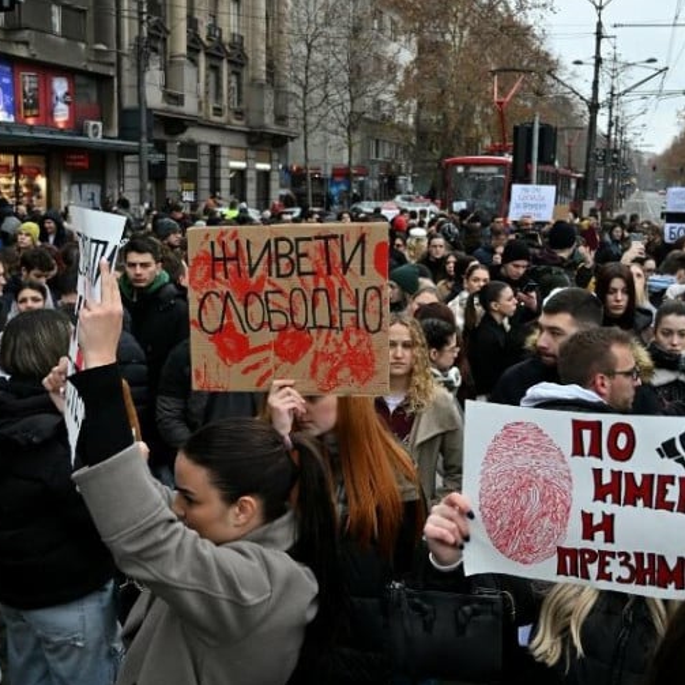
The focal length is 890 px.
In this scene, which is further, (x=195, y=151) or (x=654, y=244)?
(x=195, y=151)

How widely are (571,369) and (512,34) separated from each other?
3654 centimetres

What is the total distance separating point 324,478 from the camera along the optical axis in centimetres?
226

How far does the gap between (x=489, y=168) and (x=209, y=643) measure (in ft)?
85.3

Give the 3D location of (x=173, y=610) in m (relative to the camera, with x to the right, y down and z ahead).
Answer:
(-0.38, 0.60, 1.97)

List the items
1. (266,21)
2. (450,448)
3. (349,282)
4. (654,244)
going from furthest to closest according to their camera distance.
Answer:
(266,21)
(654,244)
(450,448)
(349,282)

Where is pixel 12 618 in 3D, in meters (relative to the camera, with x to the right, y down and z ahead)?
(-1.08, 0.90, 2.90)

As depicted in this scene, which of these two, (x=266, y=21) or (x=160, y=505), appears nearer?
(x=160, y=505)

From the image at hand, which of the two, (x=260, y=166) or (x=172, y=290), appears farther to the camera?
(x=260, y=166)

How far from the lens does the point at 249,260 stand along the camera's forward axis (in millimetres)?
2866

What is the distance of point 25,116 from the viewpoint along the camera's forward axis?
26523mm

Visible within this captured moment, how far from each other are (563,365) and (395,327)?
988 mm

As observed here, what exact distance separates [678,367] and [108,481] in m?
3.48

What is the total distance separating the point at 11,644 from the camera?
296cm

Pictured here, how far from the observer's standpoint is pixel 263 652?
1.93 m

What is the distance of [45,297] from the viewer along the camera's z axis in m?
5.49

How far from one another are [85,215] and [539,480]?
1419 millimetres

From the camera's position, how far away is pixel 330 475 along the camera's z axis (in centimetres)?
249

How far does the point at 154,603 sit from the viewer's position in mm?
2100

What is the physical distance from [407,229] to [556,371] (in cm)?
1210

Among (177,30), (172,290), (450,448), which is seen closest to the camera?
(450,448)

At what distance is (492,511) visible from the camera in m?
2.07

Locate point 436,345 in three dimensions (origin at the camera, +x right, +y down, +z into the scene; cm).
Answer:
(50, 1, 469)
